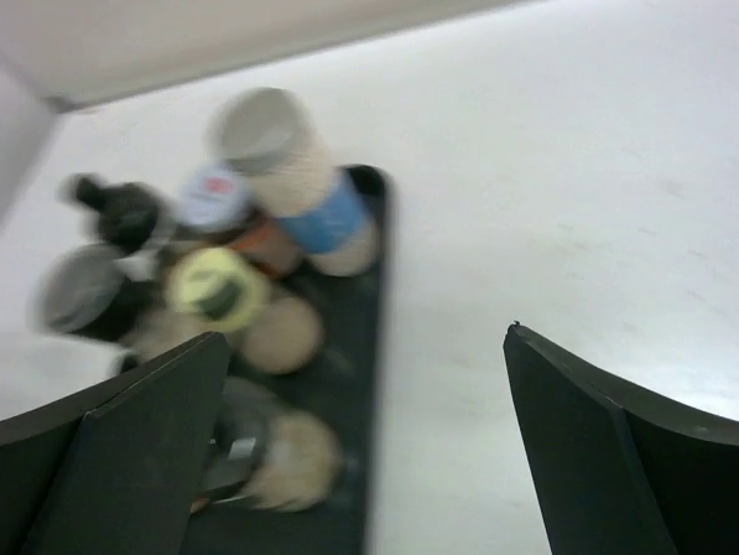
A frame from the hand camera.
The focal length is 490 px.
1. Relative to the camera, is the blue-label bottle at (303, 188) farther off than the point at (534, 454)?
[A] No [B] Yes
[B] Yes
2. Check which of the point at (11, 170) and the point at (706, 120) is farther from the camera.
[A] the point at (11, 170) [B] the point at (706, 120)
[A] the point at (11, 170)
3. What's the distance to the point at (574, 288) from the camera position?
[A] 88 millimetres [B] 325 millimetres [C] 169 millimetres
[B] 325 millimetres
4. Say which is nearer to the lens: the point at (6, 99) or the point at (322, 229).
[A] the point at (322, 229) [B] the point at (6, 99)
[A] the point at (322, 229)
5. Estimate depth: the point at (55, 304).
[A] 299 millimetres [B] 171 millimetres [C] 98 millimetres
[A] 299 millimetres
